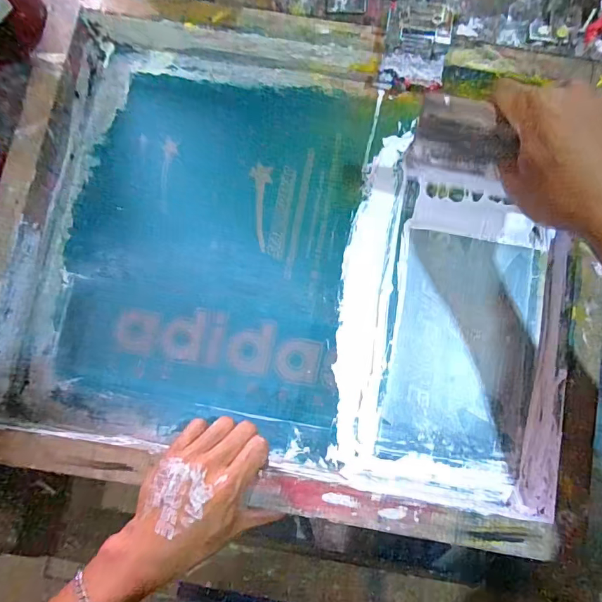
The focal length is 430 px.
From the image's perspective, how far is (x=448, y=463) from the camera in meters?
0.38

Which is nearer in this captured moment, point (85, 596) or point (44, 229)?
point (85, 596)

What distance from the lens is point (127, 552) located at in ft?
1.05

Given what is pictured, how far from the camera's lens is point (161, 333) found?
44.8 cm

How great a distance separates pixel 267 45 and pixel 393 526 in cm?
46.5

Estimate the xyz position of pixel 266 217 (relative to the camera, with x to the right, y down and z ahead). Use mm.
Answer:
(-32, -83, 456)

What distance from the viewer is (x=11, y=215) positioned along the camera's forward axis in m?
0.43

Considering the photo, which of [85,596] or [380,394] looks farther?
[380,394]

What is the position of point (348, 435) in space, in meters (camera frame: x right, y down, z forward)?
(0.047, 0.128, 0.392)

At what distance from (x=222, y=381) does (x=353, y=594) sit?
0.852 ft

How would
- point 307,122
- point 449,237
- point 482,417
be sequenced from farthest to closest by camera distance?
point 307,122
point 449,237
point 482,417

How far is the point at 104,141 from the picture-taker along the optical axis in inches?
19.18

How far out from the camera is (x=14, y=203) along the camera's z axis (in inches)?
17.15

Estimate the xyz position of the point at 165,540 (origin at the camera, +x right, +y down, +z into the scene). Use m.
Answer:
(-0.098, 0.178, 0.314)

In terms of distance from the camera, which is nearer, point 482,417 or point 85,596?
point 85,596

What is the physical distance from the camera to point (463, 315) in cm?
40.7

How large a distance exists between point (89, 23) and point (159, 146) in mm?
129

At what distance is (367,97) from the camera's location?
1.525 ft

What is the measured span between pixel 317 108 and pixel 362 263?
17.4 cm

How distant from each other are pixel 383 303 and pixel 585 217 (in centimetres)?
19.3

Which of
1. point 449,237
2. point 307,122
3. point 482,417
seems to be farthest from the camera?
point 307,122

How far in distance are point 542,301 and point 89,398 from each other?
44.6cm

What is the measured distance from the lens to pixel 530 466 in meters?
0.36
